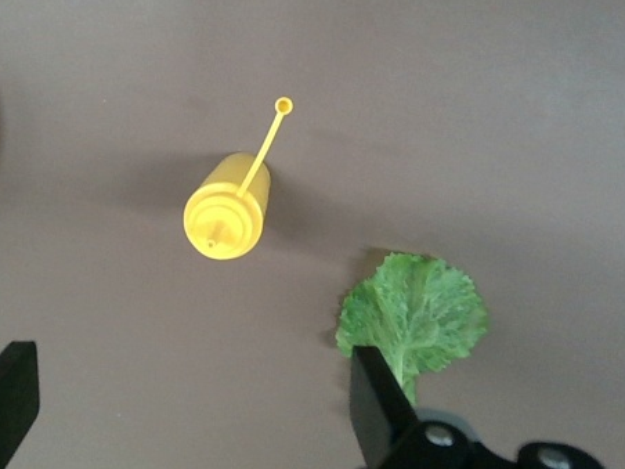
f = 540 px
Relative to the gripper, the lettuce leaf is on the right.
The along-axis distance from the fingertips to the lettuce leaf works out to 26.5 centimeters.
